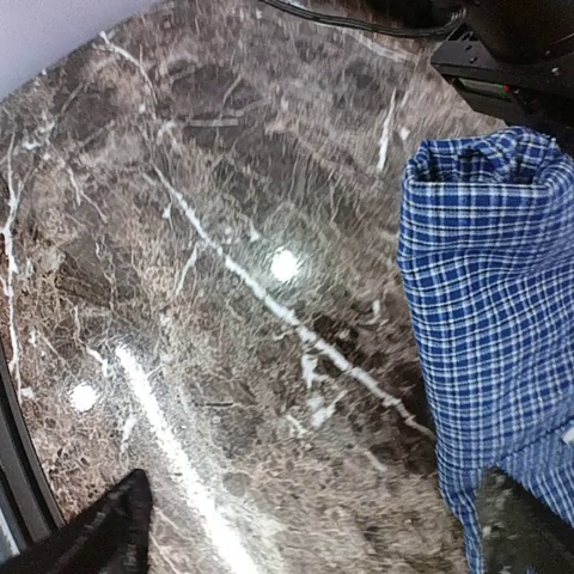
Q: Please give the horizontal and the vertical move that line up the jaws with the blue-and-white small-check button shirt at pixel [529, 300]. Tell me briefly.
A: You'd go 8.3 cm right and 2.0 cm up.
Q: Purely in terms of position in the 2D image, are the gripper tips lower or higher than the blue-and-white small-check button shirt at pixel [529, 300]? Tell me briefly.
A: In the 2D image, the gripper tips appear lower than the blue-and-white small-check button shirt at pixel [529, 300].
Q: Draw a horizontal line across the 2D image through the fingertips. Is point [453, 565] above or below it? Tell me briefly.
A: In the 2D image, point [453, 565] is below the fingertips.
